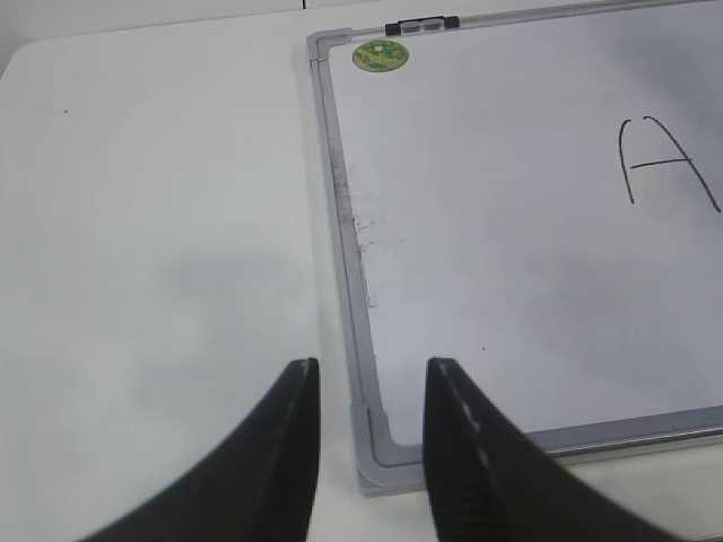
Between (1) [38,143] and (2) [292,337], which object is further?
(1) [38,143]

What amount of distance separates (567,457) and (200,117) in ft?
1.396

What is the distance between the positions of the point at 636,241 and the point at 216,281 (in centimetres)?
31.0

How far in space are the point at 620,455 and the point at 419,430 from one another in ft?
0.374

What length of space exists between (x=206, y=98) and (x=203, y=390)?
0.314m

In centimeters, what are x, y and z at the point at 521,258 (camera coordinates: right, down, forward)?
(11.7, 0.4, 40.6)

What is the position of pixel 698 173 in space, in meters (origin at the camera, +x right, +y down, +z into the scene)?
(0.269, -0.063, 0.447)

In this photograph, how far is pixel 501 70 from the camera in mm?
545

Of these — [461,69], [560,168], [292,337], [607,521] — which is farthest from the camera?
[461,69]

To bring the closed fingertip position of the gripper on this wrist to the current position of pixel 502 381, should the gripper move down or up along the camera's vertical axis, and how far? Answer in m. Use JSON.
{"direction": "down", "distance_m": 0.045}

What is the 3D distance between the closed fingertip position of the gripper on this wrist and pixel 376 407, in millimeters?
228

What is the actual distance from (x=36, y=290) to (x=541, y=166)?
0.406 m

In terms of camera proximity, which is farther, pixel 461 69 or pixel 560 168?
pixel 461 69

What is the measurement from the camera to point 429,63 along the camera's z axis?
0.559m

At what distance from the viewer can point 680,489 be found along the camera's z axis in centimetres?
30.8

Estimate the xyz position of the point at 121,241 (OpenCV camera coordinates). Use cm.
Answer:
(-19.0, -0.9, 44.4)

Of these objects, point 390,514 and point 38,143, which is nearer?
point 390,514

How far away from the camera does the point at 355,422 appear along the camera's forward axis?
33.3 cm

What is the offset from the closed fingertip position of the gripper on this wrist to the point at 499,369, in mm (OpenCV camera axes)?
(85, 39, 232)

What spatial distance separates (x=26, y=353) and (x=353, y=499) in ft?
0.805

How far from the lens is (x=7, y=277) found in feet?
1.401

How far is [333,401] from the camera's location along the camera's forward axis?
0.349m

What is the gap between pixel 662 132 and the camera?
47.8 centimetres

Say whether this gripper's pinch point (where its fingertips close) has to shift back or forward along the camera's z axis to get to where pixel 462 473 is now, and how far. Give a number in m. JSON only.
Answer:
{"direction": "back", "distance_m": 0.036}

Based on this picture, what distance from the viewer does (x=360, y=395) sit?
0.345 metres

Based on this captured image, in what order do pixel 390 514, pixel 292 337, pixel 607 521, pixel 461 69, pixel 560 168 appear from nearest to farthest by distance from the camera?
pixel 607 521
pixel 390 514
pixel 292 337
pixel 560 168
pixel 461 69

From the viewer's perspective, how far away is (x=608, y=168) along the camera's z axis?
456 mm
